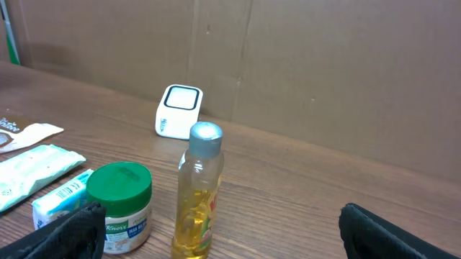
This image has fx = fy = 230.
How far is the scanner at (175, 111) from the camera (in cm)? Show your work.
Real size ≈ 9.1 cm
Opposite edges: (157, 107), (198, 116)
Size in the image = √((198 - 157)² + (116 - 107)²) = 42 px
Depth = focal length · real size / size in the image = 230 · 9.1 / 42 = 49.8 cm
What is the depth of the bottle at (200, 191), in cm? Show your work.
Real size ≈ 3.9 cm
Opposite edges: (178, 188), (216, 194)
Size in the image = √((216 - 178)² + (194 - 188)²) = 38 px
Depth = focal length · real size / size in the image = 230 · 3.9 / 38 = 23.6 cm
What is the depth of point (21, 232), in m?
0.27
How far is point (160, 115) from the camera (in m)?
0.50
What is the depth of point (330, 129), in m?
0.59
